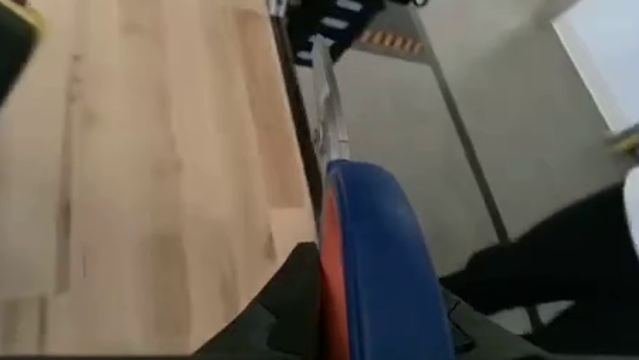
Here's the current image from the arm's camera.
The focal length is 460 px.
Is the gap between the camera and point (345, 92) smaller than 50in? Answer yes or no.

No

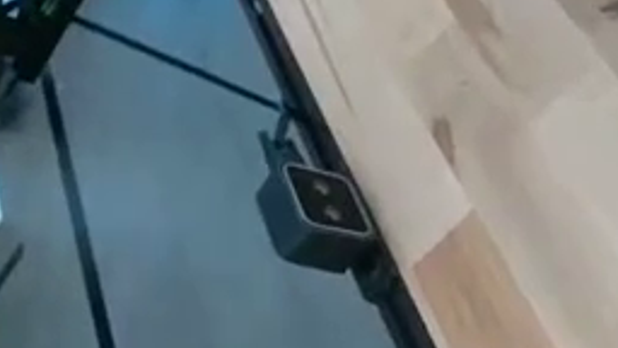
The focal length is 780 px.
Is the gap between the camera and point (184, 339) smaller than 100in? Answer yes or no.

Yes

